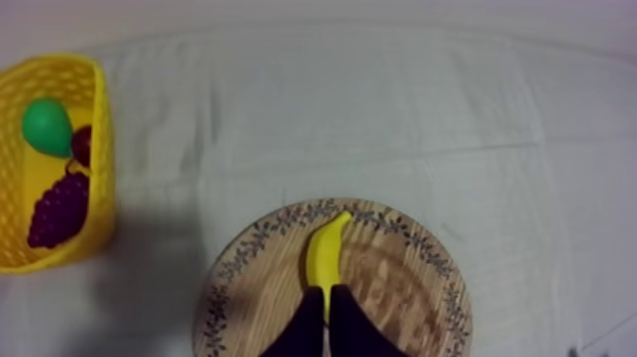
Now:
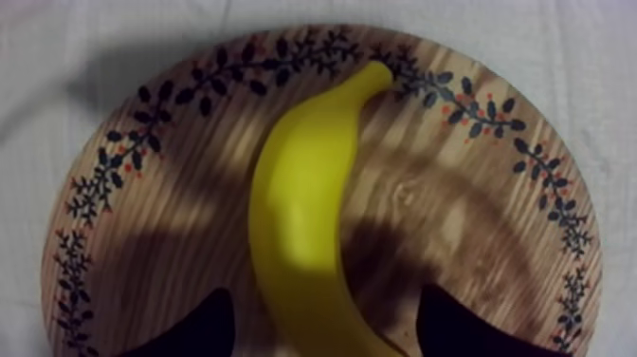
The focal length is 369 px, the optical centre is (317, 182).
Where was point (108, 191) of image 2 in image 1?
[240, 266]
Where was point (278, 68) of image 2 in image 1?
[309, 216]
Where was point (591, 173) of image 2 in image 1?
[450, 242]
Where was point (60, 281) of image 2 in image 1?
[209, 310]
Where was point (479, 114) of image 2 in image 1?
[386, 225]
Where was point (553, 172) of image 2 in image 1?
[424, 243]
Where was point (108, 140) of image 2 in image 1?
[241, 245]
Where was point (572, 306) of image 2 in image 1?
[452, 302]
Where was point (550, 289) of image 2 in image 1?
[436, 294]
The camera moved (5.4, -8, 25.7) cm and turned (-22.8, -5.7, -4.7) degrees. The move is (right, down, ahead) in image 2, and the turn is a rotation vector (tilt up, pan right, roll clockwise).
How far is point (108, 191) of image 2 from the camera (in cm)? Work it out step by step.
In image 1: (240, 266)
Lens distortion: too large to triangulate
Depth by eye ≈ 15.5 cm
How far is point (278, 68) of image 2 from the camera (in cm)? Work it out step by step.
In image 1: (309, 216)
Lens distortion: small
Corrected for the turn = (309, 216) rotated by (22.8, 5.7, 4.7) degrees = (350, 66)
Parallax in x = 350 − 278 = 72 px
Pixels from centre = 350 − 317 = 33 px
Depth = (focal length × move right − pixels from centre × move ahead) / parallax = (369 × 5.4 − 33 × 25.7) / 72 = (1992.6 − 848.1) / 72 = 1144.5 / 72 = 15.9 cm
